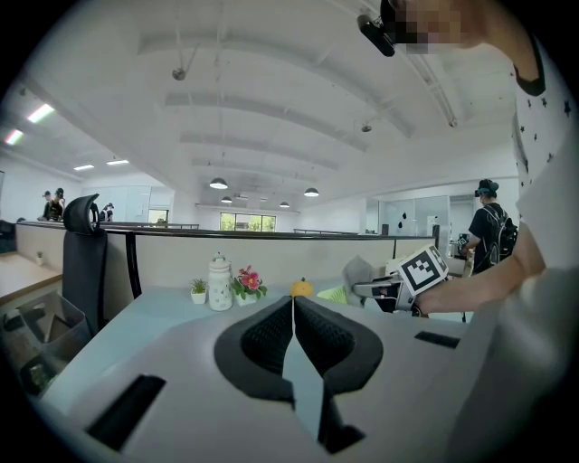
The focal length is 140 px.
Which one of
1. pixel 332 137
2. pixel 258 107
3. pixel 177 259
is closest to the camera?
pixel 177 259

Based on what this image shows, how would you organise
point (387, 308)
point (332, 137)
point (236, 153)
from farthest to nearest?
point (236, 153) → point (332, 137) → point (387, 308)

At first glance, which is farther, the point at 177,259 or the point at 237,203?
the point at 237,203

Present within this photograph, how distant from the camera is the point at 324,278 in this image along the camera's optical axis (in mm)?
768

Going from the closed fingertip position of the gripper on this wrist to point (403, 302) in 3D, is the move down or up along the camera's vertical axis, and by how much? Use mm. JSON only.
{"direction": "down", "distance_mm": 82}

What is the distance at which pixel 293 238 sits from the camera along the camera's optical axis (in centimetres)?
69.0

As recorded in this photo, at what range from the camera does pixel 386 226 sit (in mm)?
3305

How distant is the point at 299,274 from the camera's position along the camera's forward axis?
27.87 inches

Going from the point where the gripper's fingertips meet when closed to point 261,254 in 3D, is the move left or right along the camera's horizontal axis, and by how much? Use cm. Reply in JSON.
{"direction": "left", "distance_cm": 14.5}

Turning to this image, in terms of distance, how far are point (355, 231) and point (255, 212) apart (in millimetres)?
4457

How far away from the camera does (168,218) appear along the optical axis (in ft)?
12.536

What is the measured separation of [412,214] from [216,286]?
5.873 metres

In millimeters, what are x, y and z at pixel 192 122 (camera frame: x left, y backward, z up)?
(2427, -2423, 2646)

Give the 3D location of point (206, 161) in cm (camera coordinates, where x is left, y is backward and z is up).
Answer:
(301.2, -418.6, 244.3)

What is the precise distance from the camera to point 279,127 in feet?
9.994

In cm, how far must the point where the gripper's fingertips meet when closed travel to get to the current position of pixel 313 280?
67.9

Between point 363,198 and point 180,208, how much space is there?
6.574 meters

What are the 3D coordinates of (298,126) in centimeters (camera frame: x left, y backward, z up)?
(-22.8, -298.6, 262.2)

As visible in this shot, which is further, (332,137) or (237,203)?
(237,203)

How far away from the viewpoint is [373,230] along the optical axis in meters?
4.969

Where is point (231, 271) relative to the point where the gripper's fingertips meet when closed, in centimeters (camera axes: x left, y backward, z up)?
(21.4, -33.4, -9.8)

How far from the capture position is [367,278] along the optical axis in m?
0.291

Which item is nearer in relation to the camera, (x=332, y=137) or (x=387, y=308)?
(x=387, y=308)

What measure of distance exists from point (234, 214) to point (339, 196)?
469.1 cm

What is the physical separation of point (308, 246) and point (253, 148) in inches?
162.00

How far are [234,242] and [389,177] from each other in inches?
170.38

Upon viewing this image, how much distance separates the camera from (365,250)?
904 millimetres
